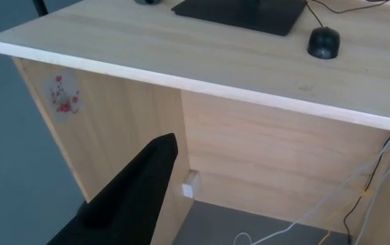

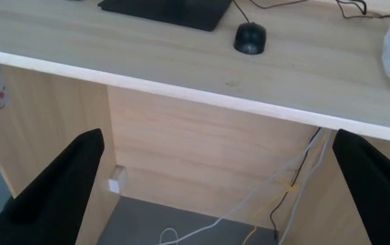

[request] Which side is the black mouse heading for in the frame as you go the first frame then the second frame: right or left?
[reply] Left
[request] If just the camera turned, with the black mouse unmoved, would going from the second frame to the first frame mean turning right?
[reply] No
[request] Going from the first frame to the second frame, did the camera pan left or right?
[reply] Right
